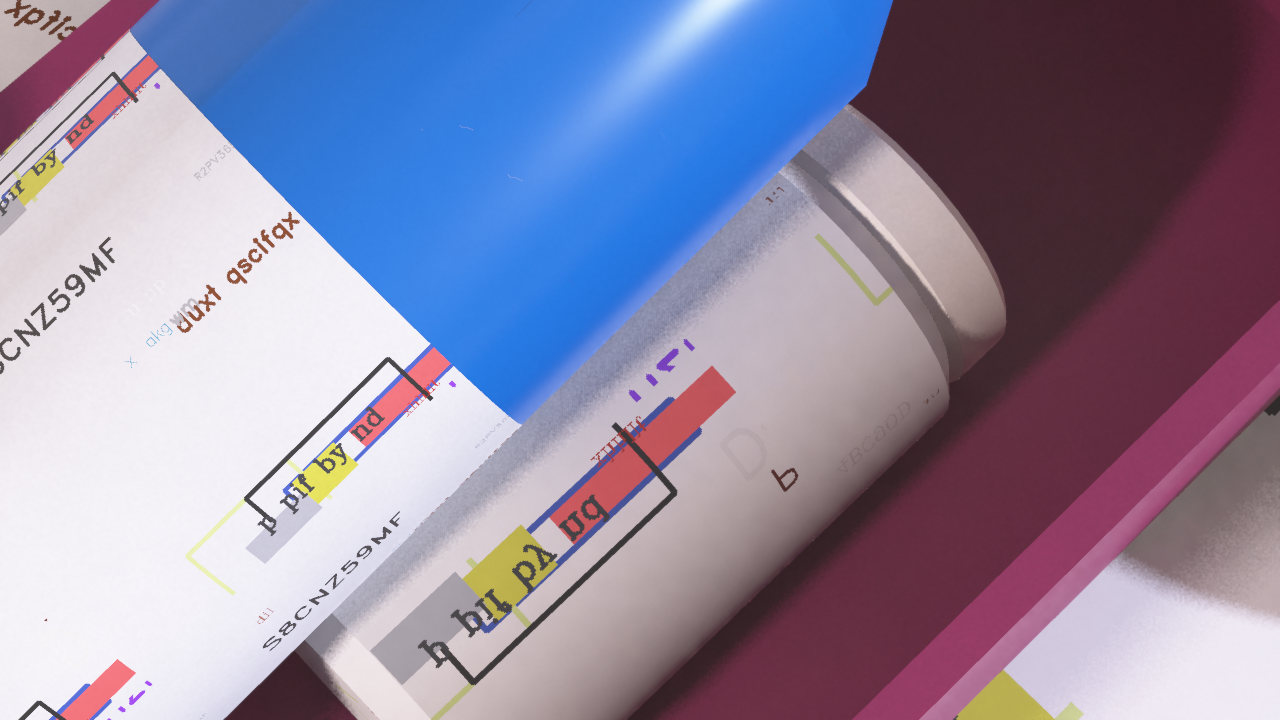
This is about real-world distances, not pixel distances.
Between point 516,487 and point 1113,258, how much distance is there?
0.499ft

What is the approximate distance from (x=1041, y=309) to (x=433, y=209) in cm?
19.1

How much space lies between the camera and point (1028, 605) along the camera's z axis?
43.3 cm

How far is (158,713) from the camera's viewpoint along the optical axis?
0.43 meters

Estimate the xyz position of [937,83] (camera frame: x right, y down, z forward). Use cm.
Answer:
(6.1, -5.6, 58.2)

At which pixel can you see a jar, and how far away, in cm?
(682, 454), 48.8 cm

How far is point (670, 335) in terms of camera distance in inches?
19.33

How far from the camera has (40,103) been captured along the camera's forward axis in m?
0.58

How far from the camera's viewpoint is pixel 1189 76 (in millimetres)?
583

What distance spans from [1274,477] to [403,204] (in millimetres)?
224

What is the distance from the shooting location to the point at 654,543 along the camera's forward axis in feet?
1.60

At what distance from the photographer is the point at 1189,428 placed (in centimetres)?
44.1

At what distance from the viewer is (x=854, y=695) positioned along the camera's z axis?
547mm

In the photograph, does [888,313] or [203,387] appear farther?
[888,313]

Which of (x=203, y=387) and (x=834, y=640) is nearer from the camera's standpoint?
(x=203, y=387)

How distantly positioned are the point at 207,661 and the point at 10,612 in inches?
1.29

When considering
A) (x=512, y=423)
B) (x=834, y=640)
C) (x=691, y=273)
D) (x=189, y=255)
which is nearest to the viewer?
(x=189, y=255)

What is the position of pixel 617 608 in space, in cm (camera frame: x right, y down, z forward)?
(-0.4, 4.2, 48.7)
